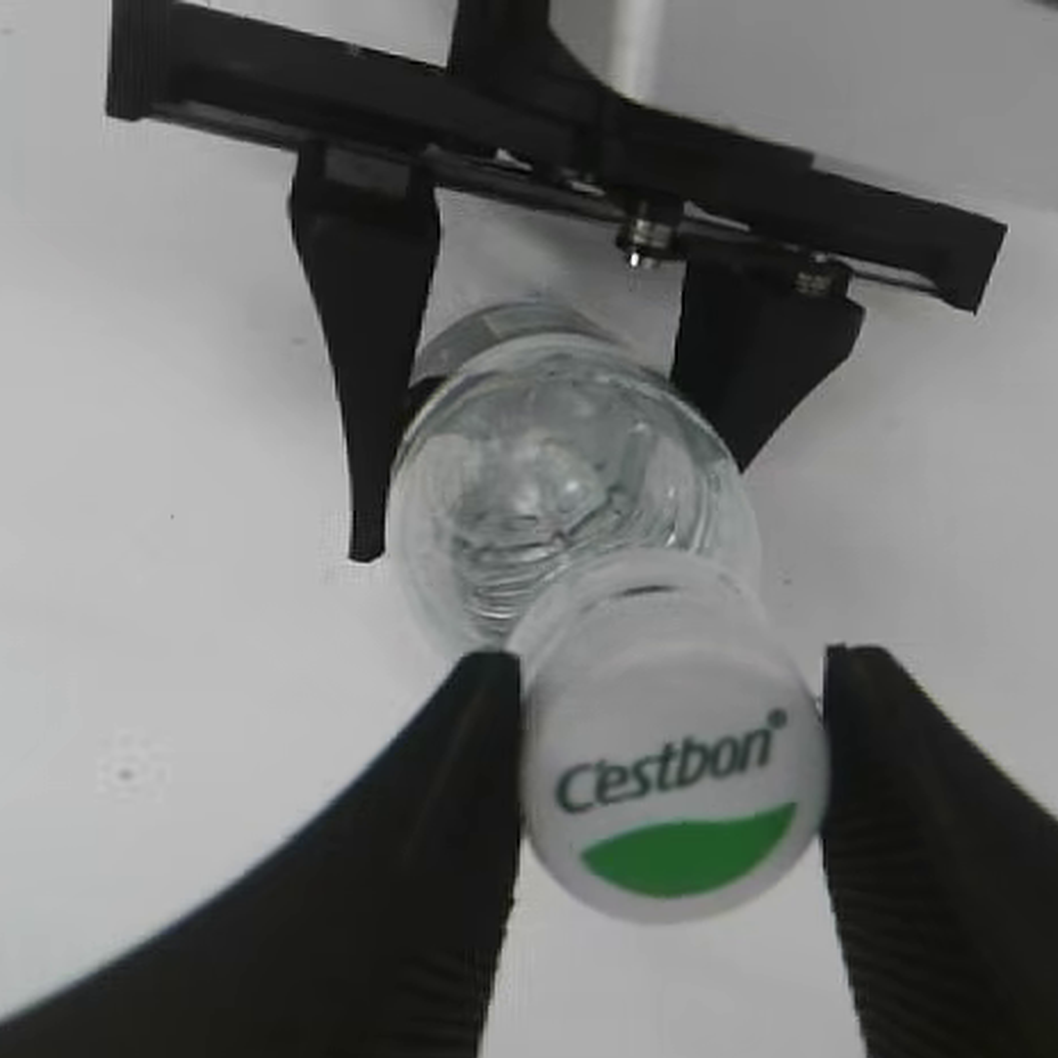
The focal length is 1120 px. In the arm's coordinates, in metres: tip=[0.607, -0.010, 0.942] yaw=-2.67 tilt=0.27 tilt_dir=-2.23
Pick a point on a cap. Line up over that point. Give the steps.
Cap: pixel (671, 790)
Going straight down, the gripper lands at: (676, 740)
Error right in the image ≈ -0.004 m
Error up in the image ≈ 0.003 m
Image right, in the arm's axes = (cos(yaw), sin(yaw)) = (cos(-2.67), sin(-2.67)) = (-0.891, -0.454)
Image up, in the arm's axes = (-sin(yaw), cos(yaw)) = (0.454, -0.891)
Move = error right × image right + error up × image up = -0.004 × (-0.891, -0.454) + 0.003 × (0.454, -0.891) = (0.005, -0.001) m
Target = tip + move = (0.607, -0.010) + (0.005, -0.001) = (0.612, -0.011) m
Length of the move = √(0.005² + (-0.001)²) = 0.005 m
Lined up to begin with (within 0.02 m)? 0.005 < 0.02, so yes
